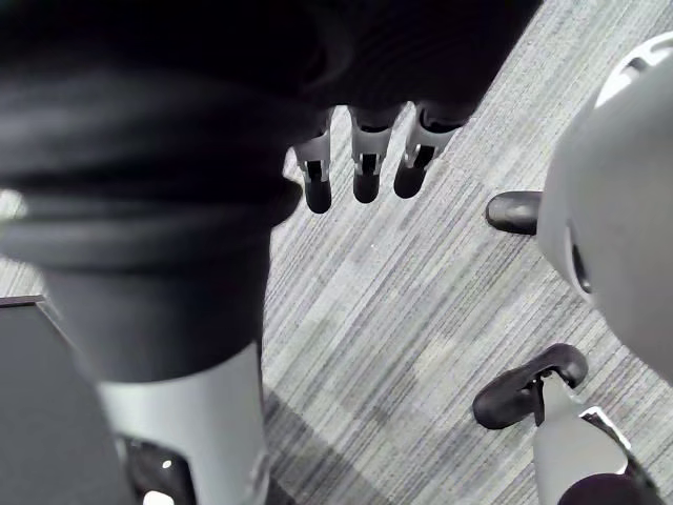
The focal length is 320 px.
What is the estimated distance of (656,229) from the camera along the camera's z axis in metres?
0.123

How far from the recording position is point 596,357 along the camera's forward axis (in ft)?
1.686

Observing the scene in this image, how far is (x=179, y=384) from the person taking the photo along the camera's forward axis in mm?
68

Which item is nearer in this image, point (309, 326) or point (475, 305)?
point (475, 305)

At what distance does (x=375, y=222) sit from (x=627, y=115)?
0.500 metres

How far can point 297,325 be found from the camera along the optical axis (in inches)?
26.38

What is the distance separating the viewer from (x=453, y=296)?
1.917 feet

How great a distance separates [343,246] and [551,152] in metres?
0.402

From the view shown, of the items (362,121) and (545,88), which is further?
(545,88)

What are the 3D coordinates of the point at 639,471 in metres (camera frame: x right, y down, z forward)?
(0.243, 0.161, 0.238)

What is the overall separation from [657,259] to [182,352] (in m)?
0.177

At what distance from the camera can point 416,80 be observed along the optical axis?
7.3 cm

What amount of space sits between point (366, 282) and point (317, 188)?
1.571 feet

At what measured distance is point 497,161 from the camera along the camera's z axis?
1.877ft

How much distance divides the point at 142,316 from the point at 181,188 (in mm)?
26

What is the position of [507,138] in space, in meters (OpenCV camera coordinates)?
(0.322, -0.226, 0.568)

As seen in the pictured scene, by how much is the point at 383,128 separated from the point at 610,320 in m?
0.169

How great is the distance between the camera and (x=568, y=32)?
1.763 ft

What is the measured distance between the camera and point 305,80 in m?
0.058

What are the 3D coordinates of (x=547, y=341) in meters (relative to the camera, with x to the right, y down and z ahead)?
(0.375, 0.130, 0.540)

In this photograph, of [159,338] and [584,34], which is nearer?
[159,338]

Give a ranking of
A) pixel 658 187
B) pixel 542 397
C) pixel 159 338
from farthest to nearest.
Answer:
pixel 542 397
pixel 658 187
pixel 159 338

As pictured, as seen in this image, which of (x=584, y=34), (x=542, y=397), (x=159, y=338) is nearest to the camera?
(x=159, y=338)
